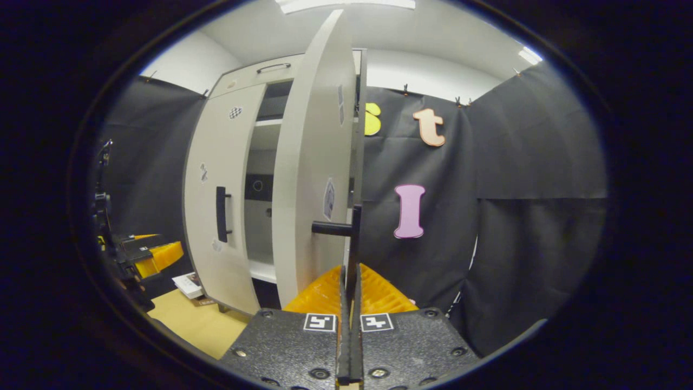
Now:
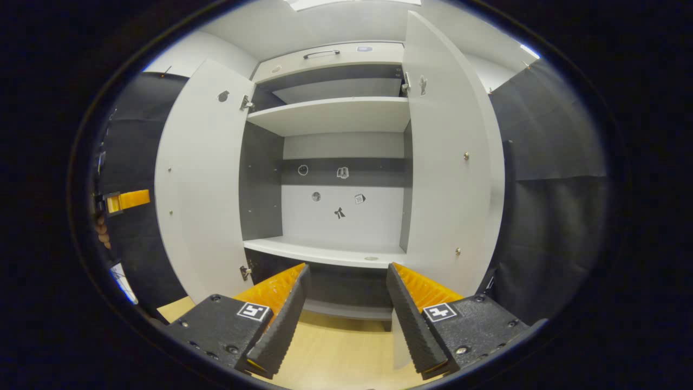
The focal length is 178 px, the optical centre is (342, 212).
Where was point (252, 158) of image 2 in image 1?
hidden
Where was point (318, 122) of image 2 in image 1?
[269, 139]
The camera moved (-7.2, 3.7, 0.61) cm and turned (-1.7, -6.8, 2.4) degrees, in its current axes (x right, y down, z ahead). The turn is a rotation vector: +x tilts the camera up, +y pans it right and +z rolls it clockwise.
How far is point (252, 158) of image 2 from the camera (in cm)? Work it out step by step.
In image 1: hidden, so can't triangulate
Estimated depth ≈ 33.4 cm
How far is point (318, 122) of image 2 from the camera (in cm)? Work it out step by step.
In image 1: (269, 139)
Lens distortion: too large to triangulate
Estimated depth ≈ 33.4 cm
